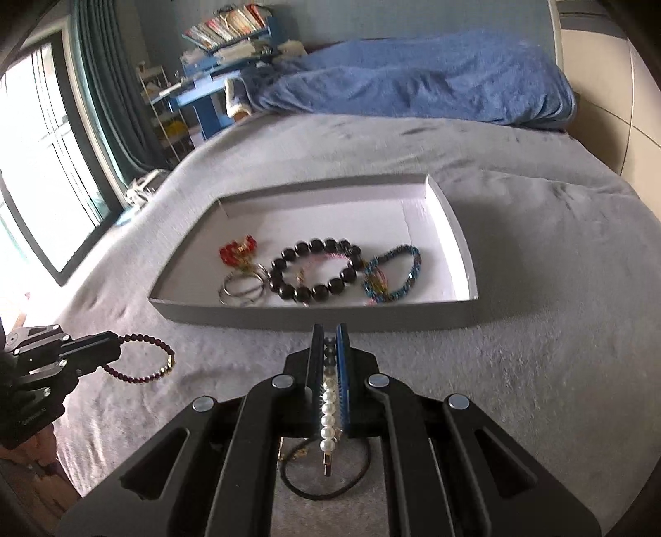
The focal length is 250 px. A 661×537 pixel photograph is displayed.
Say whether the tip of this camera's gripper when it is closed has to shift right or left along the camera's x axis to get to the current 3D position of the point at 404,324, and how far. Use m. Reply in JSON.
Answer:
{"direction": "right", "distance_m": 0.055}

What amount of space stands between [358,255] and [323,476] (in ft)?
0.615

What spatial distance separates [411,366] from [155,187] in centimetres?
171.4

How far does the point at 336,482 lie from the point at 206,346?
0.158m

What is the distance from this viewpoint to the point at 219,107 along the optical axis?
1621 millimetres

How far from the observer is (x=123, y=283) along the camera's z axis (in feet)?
0.990

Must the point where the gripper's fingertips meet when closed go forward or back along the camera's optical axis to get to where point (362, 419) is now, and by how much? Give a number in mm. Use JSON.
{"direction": "back", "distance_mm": 62}

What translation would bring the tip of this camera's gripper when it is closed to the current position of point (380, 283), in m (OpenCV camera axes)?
(0.045, -0.026, 0.086)

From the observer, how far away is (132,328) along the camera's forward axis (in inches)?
9.26

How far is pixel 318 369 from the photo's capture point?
8.7 cm

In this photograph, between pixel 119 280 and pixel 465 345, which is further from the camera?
pixel 119 280

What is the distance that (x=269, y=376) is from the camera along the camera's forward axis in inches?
7.01

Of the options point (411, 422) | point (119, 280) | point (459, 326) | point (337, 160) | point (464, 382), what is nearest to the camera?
point (411, 422)

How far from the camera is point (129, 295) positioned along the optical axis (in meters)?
0.281

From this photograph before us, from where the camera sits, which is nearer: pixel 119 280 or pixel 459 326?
pixel 459 326

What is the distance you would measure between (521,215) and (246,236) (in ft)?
1.192

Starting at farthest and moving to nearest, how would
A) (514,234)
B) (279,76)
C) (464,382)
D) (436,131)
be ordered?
(279,76) > (436,131) > (514,234) > (464,382)

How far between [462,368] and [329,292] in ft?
0.417

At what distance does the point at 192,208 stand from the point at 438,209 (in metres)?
0.410

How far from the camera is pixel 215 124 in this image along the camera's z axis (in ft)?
5.339

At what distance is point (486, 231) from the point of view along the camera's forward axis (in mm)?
247

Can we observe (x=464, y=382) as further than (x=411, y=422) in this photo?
Yes

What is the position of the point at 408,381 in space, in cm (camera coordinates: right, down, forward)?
(5.6, 7.6, 15.7)

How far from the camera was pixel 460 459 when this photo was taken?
46mm

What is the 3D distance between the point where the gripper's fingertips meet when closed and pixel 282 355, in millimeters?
76

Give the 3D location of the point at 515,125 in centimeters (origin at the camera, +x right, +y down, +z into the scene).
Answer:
(62.7, -48.3, 56.5)

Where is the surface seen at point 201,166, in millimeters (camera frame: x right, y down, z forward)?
(-331, -276, 570)
